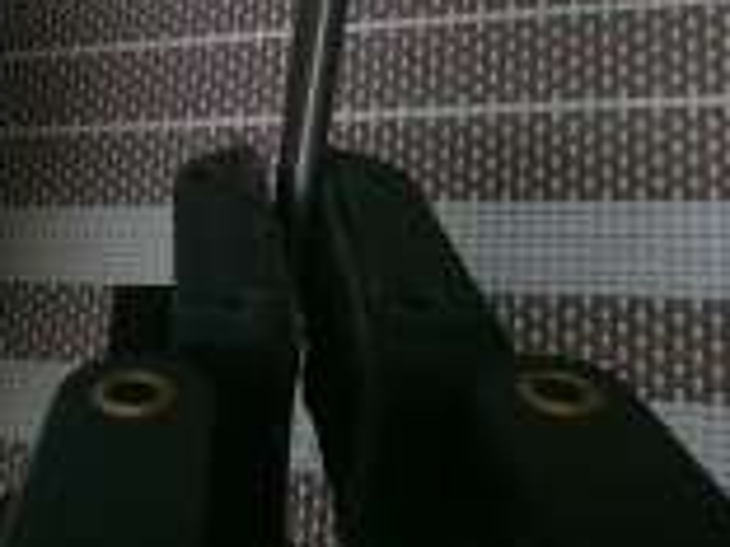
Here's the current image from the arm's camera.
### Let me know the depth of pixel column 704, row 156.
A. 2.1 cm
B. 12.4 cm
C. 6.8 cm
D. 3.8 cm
B.

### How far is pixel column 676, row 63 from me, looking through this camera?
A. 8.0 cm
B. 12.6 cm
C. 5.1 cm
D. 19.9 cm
B.

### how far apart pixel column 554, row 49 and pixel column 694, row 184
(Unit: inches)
0.9 in.

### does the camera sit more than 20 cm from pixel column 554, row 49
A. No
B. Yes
A.

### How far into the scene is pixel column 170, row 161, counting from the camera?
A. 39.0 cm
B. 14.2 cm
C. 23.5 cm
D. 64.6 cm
B.

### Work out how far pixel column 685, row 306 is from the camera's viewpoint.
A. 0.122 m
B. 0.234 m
A.

